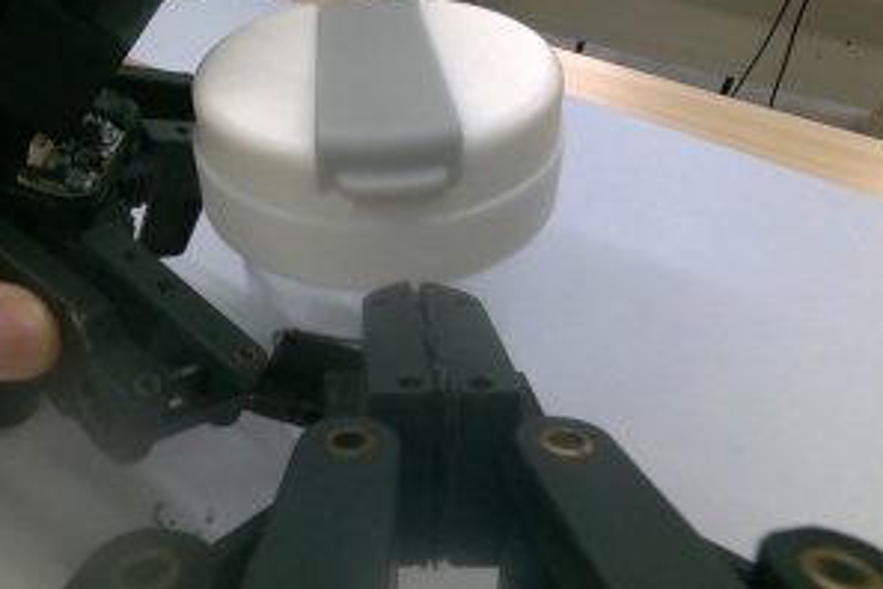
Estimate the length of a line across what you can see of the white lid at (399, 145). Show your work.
Real size ≈ 7.2 cm
Endpoints: (197, 145), (560, 145)
Size in the image = 560 - 197 = 363 px
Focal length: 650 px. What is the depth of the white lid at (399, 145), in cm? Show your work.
Depth = focal length × real size / size in the image = 650 × 7.2 / 363 = 12.9 cm
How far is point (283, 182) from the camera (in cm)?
11.7
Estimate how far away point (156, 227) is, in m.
0.19
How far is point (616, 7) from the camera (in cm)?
133.4
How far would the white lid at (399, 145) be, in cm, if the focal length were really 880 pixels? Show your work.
Depth = focal length × real size / size in the image = 880 × 7.2 / 363 = 17.5 cm
